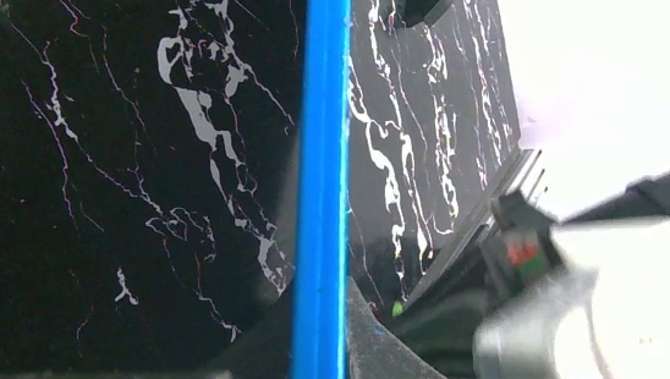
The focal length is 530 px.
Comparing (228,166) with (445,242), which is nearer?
(228,166)

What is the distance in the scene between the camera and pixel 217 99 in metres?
0.25

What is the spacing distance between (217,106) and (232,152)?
0.073ft

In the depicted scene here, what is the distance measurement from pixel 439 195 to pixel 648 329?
357 mm

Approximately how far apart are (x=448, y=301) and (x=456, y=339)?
1.5 centimetres

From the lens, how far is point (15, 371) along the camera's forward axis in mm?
163

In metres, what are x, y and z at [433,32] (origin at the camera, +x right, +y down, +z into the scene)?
(0.087, -0.138, 0.478)

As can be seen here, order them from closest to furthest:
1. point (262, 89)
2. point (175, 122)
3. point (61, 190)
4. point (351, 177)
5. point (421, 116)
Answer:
1. point (61, 190)
2. point (175, 122)
3. point (262, 89)
4. point (351, 177)
5. point (421, 116)

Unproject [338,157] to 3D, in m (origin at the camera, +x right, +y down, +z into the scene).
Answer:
(0.000, -0.004, 0.063)

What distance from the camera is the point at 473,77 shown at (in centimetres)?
56.1

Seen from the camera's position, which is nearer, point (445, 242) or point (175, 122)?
point (175, 122)

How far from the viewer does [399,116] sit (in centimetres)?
40.7

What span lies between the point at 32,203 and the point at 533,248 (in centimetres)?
16.0

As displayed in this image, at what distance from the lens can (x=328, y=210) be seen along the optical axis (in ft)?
0.20

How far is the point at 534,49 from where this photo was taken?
28.03 inches

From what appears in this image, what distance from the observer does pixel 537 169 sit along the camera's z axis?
0.75 metres

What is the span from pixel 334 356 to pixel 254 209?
0.20 metres

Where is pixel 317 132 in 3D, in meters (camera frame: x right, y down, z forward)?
(-0.002, -0.007, 0.063)

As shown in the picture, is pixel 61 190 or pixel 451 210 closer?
pixel 61 190

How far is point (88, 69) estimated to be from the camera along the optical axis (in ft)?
0.64

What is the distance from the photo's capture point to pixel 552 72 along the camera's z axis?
0.71 meters

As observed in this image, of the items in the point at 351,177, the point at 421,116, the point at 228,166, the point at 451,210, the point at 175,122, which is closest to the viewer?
the point at 175,122

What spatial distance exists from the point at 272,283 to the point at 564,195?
62.2cm
